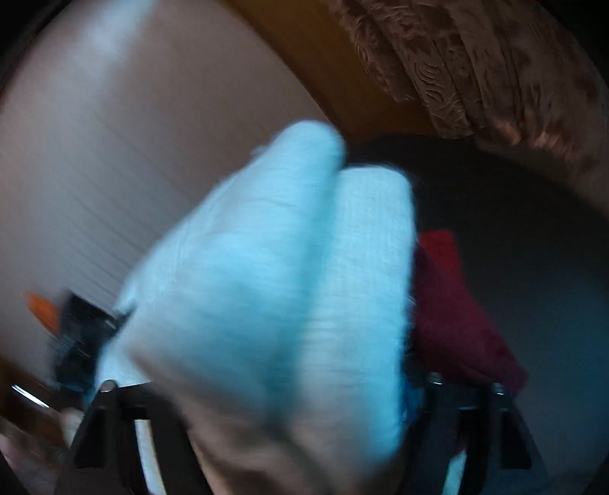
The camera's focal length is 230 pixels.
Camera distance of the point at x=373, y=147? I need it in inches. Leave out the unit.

19.7

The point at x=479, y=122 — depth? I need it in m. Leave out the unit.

0.326

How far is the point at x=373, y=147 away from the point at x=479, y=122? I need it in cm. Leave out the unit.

27.3

